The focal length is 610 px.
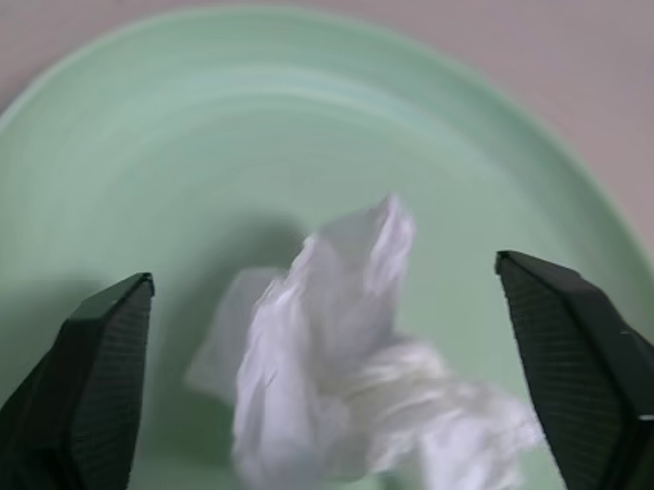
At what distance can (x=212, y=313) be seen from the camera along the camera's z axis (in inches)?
5.88

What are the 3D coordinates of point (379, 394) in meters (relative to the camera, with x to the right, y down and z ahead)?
(0.011, 0.031, 0.123)

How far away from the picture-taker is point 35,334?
0.419 ft

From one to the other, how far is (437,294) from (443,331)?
0.47 inches

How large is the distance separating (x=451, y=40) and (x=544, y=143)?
0.10 metres

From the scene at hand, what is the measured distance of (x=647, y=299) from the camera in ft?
0.63

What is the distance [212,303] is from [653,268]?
0.455ft

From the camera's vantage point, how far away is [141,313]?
0.11 m

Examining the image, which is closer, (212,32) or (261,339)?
(261,339)

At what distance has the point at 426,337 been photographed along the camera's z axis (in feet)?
0.56

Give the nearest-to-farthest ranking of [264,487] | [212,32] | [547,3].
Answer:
1. [264,487]
2. [212,32]
3. [547,3]

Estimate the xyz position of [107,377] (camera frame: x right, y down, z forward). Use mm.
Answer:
(-35, 21, 93)

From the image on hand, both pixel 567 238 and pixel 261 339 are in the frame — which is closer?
pixel 261 339

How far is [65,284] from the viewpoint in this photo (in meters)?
0.14

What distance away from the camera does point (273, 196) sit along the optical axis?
176 millimetres

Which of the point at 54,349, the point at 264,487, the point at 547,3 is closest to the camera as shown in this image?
the point at 54,349

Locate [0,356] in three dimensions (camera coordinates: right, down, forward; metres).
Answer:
(-0.069, 0.023, 0.122)

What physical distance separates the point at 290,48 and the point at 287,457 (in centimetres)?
12.9

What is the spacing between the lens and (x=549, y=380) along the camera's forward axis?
106mm

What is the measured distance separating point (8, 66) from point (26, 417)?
0.13 metres

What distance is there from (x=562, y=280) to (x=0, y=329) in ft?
0.37

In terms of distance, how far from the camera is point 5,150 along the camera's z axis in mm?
128

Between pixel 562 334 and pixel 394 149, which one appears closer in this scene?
pixel 562 334
